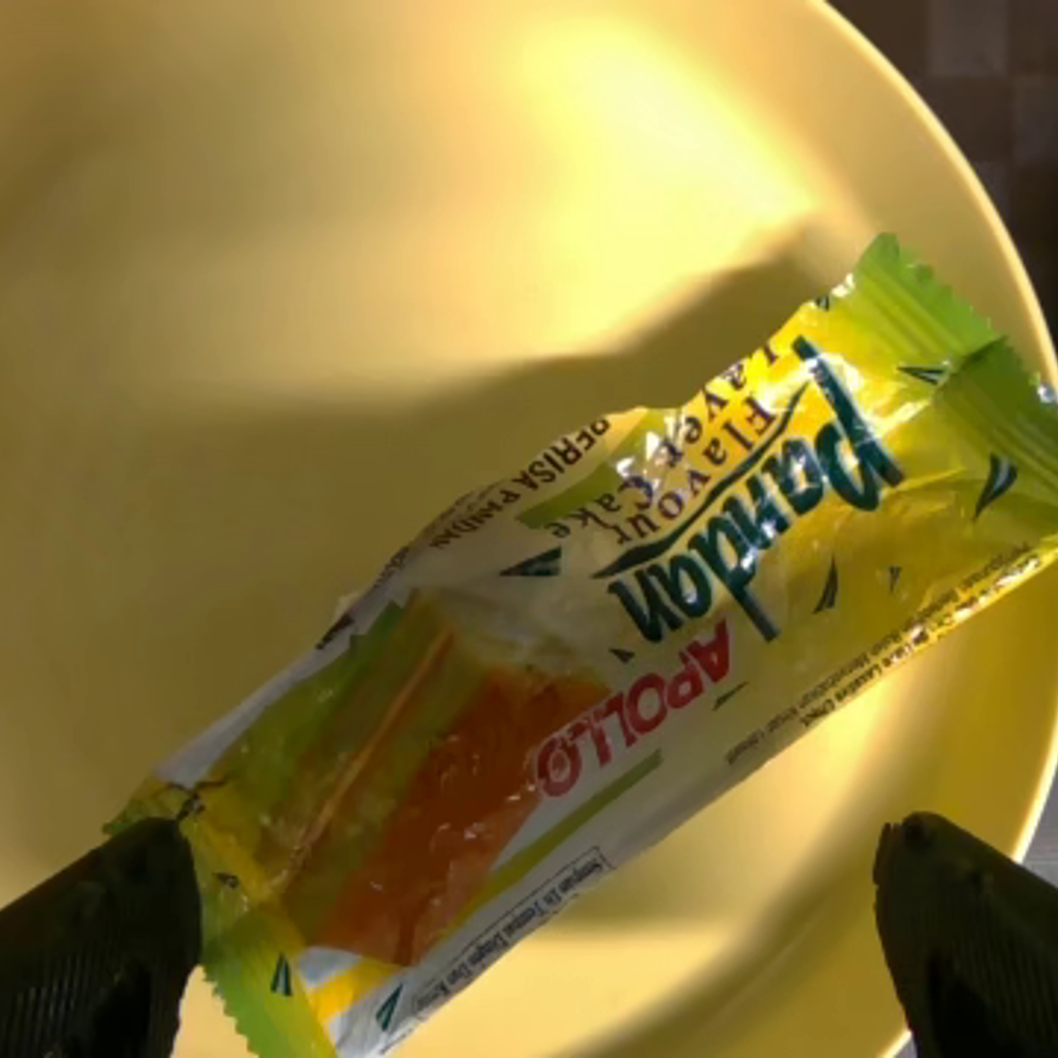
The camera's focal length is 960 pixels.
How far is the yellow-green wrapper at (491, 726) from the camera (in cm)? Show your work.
Actual span ≈ 11.1 cm
Edges: (206, 932), (1009, 353)
Span in pixels = √((1009 - 206)² + (932 - 353)²) = 990 px
Distance from the camera = focal length · actual span / span in pixels = 960 · 11.1 / 990 = 10.8 cm
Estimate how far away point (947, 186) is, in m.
0.12
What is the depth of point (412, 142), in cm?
14.0
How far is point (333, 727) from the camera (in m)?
0.11
